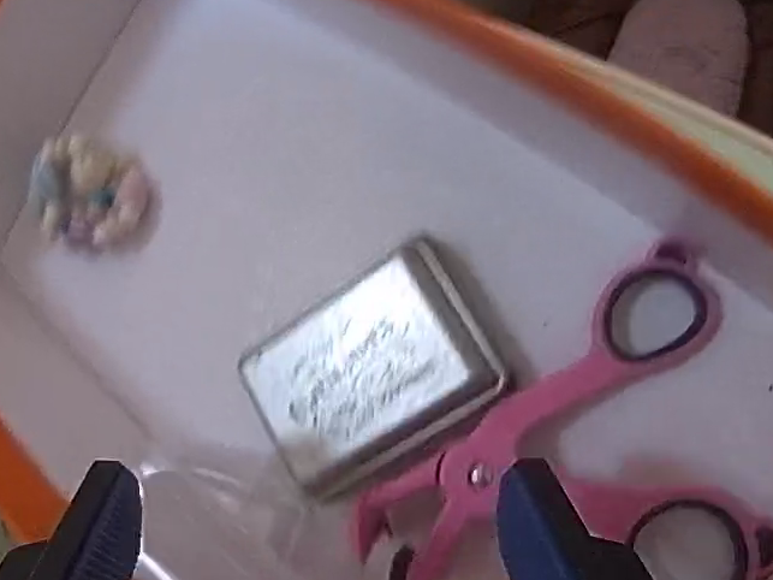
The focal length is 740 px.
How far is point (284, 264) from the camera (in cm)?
18.9
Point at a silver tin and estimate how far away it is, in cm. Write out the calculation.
Pixel: (392, 364)
Opposite edges: (269, 431), (470, 311)
Apparent size = √((470 − 269)² + (431 − 311)²) = 234 px
Real size ≈ 5.2 cm
Distance from the camera = focal length × real size / apparent size = 740 × 5.2 / 234 = 16.4 cm
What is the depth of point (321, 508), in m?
0.17
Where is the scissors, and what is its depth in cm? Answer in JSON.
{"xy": [660, 308], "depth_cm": 14.6}
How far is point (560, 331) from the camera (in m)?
0.16
